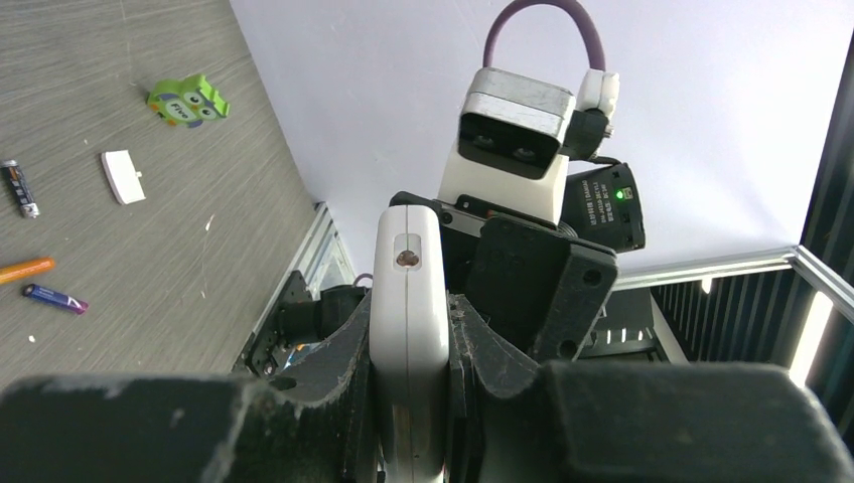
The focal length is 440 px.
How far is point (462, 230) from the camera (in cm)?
21.0
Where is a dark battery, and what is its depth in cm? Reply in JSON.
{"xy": [22, 190], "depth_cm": 31.8}
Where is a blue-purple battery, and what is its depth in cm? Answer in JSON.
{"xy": [36, 292], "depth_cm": 31.6}
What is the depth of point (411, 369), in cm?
8.7
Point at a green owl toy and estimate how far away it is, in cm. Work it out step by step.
Position in the image: (185, 101)
Edges: (151, 107), (221, 97)
Span in the image = sqrt((221 - 151)**2 + (107 - 97)**2) = 71 px
True span ~ 7.5 cm
Distance = focal length * true span / span in the image = 440 * 7.5 / 71 = 46.5 cm
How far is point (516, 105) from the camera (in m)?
0.173
